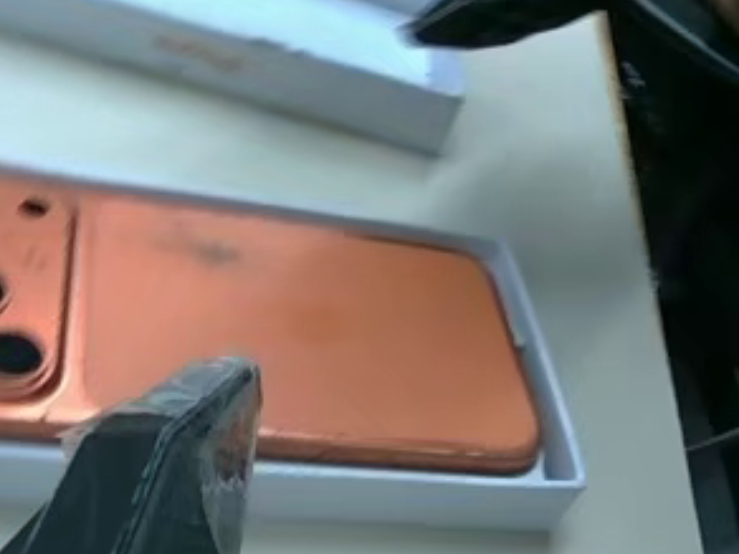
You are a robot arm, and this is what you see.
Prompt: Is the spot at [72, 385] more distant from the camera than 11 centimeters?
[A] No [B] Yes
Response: B

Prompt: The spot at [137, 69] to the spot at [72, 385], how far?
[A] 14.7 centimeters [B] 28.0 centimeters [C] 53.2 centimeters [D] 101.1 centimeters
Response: A

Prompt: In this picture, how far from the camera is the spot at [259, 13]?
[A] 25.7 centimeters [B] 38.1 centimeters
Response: B

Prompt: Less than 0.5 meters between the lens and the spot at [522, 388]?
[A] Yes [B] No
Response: A

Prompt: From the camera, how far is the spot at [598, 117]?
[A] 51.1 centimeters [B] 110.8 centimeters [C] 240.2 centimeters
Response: A

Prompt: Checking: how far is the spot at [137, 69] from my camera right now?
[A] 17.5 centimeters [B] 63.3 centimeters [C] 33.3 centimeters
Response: C

